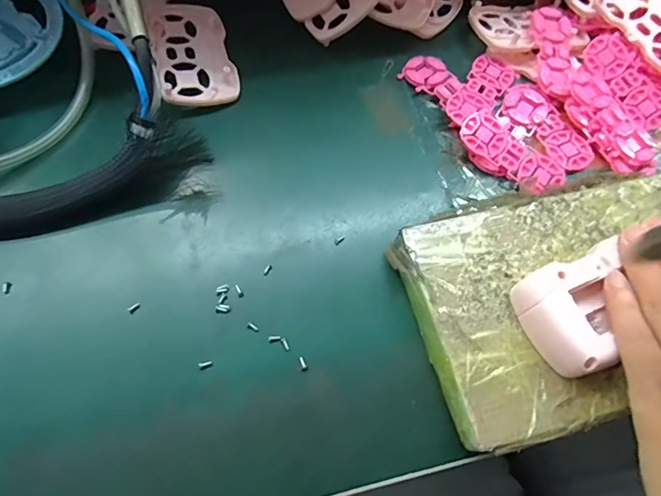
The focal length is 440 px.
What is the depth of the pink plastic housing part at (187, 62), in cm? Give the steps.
Edge pixels: (193, 4), (193, 107)
Actual size ≈ 7.3 cm
Size in the image = 107 - 4 = 103 px
Depth = focal length * actual size / size in the image = 440 * 7.3 / 103 = 31.2 cm
